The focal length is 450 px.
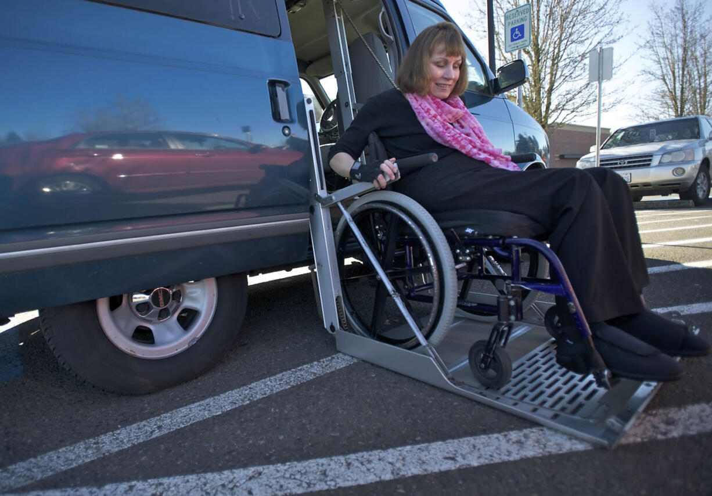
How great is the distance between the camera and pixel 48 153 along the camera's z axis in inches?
57.4

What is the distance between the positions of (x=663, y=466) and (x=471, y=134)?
148 cm

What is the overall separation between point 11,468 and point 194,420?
557mm

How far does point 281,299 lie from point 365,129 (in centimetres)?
158

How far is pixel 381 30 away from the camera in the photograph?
302 cm

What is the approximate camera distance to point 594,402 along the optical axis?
1528 millimetres

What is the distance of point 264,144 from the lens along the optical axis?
194cm

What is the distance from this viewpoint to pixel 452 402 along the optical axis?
1648 millimetres

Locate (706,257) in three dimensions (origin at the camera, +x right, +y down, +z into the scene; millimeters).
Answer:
(2889, 74, 3688)

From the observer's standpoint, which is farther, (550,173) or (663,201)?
(663,201)

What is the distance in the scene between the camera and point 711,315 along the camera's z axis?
2.29m

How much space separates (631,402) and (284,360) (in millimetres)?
1438

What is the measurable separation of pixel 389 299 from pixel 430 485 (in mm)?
1806

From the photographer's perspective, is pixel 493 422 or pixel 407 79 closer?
pixel 493 422

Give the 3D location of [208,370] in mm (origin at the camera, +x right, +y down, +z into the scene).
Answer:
(-688, 574, 2090)

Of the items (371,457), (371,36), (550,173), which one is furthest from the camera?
(371,36)

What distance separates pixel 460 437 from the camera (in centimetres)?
144

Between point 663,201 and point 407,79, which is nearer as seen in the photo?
point 407,79

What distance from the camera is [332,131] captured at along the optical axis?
3.74 metres

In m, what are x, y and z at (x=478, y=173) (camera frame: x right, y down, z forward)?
(0.52, -0.31, 1.88)

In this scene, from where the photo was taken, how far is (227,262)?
1.92 metres

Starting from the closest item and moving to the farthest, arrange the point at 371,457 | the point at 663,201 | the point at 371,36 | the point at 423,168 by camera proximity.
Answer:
the point at 371,457
the point at 423,168
the point at 371,36
the point at 663,201

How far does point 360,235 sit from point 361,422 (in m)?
0.81
